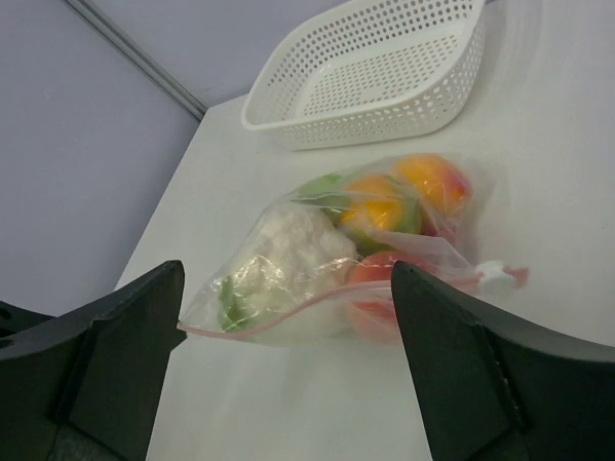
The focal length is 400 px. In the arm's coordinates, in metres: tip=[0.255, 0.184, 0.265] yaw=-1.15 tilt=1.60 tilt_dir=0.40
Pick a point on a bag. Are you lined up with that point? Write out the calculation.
Bag: pixel (415, 203)
Spot straight below the gripper: (494, 422)
Offset right in the image ≈ 0.011 m (measured in the arm's xy plane; from this camera angle, the point appears left of the landing spot)
Offset up in the image ≈ 0.152 m
Image right, in the arm's axes = (cos(yaw), sin(yaw)) = (cos(-1.15), sin(-1.15)) = (0.408, -0.913)
Image up, in the arm's axes = (-sin(yaw), cos(yaw)) = (0.913, 0.408)
Move = offset right · image right + offset up · image up = 0.011 · (0.408, -0.913) + 0.152 · (0.913, 0.408) = (0.143, 0.052) m
Target = tip + move = (0.255, 0.184) + (0.143, 0.052) = (0.398, 0.236) m
Distance to move = √(0.143² + 0.052²) = 0.152 m
Lined up (within 0.02 m)? 0.152 ≥ 0.02, so no
